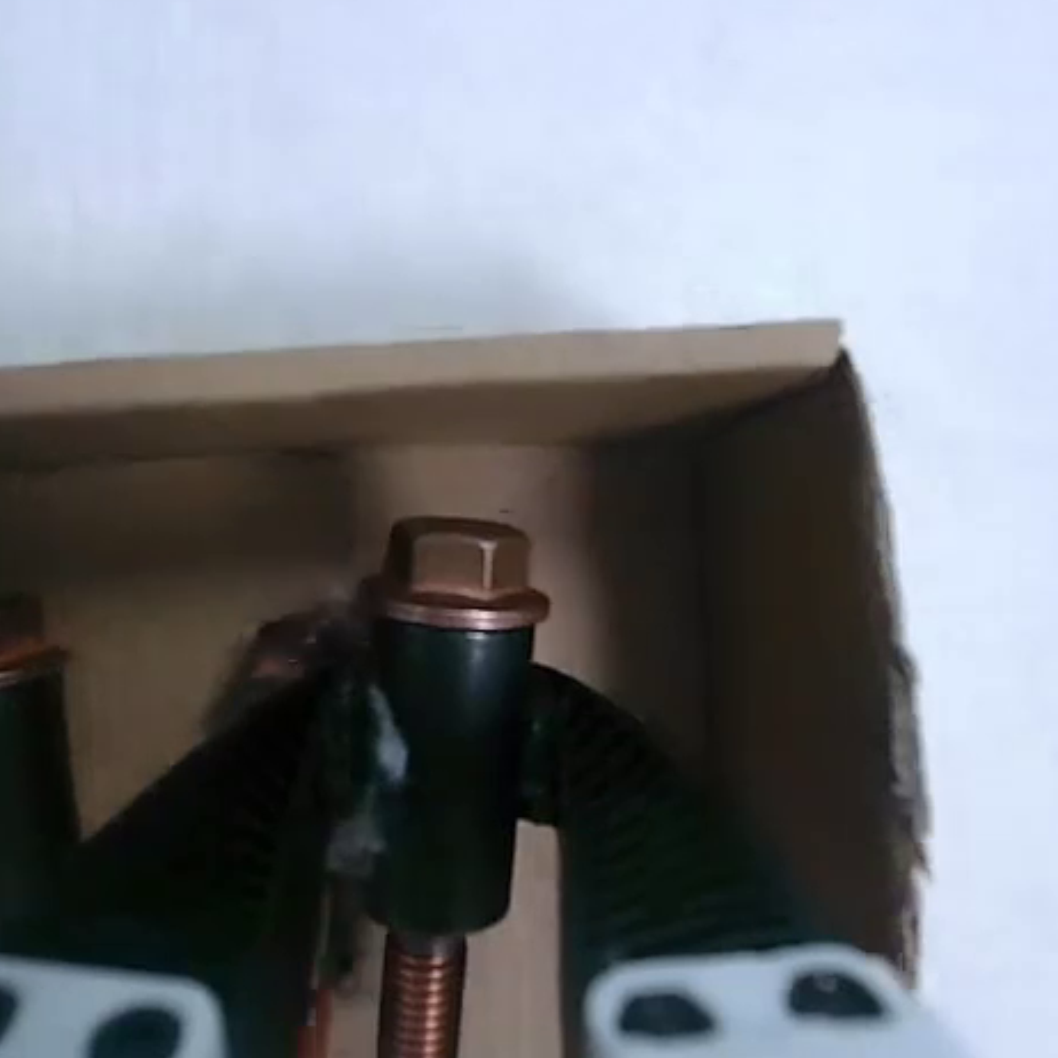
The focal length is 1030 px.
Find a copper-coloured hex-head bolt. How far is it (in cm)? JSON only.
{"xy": [454, 571], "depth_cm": 12.0}
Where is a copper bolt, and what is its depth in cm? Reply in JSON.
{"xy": [424, 972], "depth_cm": 12.5}
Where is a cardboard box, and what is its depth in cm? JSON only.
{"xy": [688, 477], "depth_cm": 15.8}
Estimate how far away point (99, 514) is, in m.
0.153
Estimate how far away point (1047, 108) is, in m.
0.169
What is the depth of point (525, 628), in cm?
12.2
